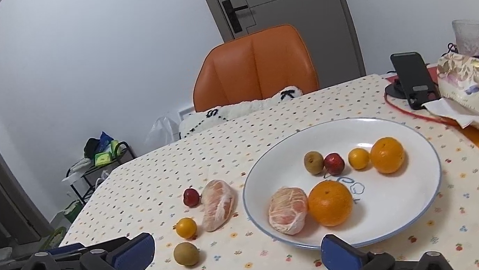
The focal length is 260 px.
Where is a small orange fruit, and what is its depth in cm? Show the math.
Location: (330, 200)
Edge pixels: (314, 218), (346, 187)
Apparent span = √((346 - 314)² + (218 - 187)²) = 45 px
Physical span ≈ 3.9 cm
Depth = focal length · physical span / apparent span = 260 · 3.9 / 45 = 22.5 cm
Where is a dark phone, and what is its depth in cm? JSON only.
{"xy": [414, 76], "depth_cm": 34.7}
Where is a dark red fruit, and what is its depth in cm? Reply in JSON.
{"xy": [334, 164], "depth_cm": 27.7}
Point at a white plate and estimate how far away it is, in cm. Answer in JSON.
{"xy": [389, 203], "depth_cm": 22.1}
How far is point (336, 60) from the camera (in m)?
1.607
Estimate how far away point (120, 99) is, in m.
1.784
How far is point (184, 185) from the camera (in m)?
0.422
